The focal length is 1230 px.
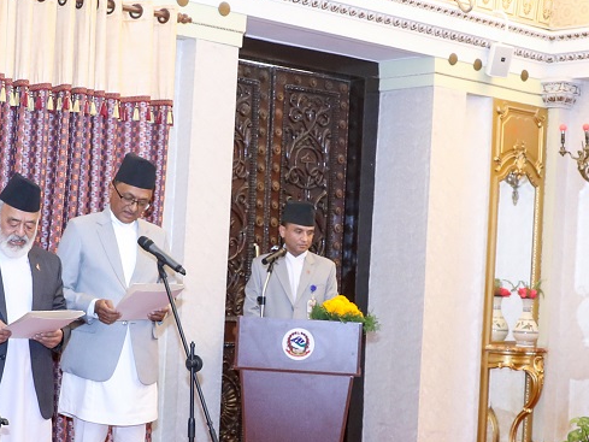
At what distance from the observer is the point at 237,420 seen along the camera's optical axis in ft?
25.4

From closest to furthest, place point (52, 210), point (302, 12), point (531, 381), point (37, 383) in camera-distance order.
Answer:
point (37, 383)
point (52, 210)
point (302, 12)
point (531, 381)

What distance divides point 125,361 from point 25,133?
1.34 m

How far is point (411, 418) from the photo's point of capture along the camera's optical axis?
8.13 meters

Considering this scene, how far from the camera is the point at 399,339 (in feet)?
27.2

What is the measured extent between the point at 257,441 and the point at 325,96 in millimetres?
2845

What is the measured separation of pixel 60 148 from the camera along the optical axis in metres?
6.18

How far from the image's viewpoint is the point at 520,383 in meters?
8.85

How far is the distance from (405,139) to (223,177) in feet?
5.84

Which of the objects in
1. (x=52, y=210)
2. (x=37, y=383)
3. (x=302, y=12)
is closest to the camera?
(x=37, y=383)

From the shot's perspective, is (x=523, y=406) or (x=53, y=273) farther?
(x=523, y=406)

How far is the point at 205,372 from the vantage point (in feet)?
22.8

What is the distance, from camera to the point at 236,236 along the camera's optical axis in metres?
7.72

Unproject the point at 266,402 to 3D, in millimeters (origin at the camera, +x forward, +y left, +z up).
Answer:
(6308, 141, -932)

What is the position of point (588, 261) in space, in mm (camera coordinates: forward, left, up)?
(8883, -2030, -295)

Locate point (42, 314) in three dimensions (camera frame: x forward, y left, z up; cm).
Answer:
(466, 97, -36)

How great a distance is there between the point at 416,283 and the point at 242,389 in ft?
7.35

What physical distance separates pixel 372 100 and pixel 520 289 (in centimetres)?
168

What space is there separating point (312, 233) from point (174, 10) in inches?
56.8

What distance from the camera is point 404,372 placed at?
8234 millimetres

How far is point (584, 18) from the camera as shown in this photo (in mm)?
9012

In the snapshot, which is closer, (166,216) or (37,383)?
(37,383)

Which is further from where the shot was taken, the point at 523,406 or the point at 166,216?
the point at 523,406
